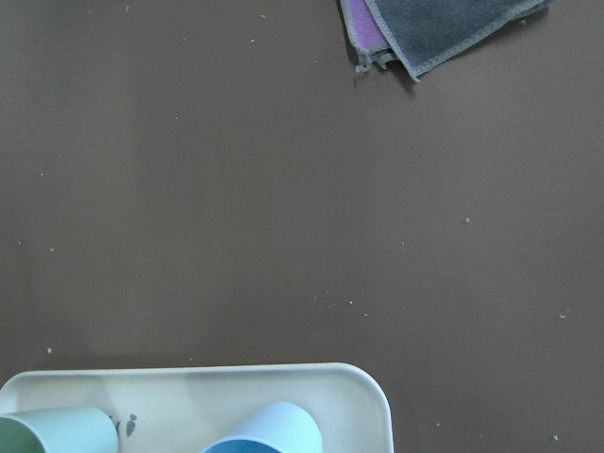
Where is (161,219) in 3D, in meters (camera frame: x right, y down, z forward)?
(-0.108, -0.004, 0.334)

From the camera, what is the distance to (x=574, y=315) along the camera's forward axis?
0.28 meters

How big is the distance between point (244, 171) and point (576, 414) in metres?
0.27

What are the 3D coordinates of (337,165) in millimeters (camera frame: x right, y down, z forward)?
(24, -42, 309)

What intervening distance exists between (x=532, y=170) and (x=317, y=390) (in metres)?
0.21

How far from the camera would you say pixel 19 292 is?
356 mm

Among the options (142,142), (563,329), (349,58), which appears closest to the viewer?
(563,329)

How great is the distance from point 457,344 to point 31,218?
342 millimetres

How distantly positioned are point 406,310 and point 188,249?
0.17 m

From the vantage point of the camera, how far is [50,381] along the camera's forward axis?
1.131ft

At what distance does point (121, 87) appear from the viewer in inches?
13.56

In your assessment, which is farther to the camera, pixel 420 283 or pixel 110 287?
pixel 110 287

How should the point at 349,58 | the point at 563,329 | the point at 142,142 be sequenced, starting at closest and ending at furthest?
the point at 563,329 < the point at 349,58 < the point at 142,142

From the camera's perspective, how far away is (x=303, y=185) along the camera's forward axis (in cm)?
31.3

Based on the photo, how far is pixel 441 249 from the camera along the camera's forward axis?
29.4 centimetres

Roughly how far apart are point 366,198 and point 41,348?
285 millimetres

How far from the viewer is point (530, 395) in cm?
28.0

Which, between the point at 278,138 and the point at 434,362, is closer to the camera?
the point at 434,362

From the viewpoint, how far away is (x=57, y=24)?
358 millimetres

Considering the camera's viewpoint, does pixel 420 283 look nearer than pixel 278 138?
Yes

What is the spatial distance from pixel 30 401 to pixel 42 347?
4.4cm

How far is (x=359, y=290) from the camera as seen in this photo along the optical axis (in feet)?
0.99

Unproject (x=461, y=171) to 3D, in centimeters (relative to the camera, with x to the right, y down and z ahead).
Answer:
(10.6, -3.6, 29.3)
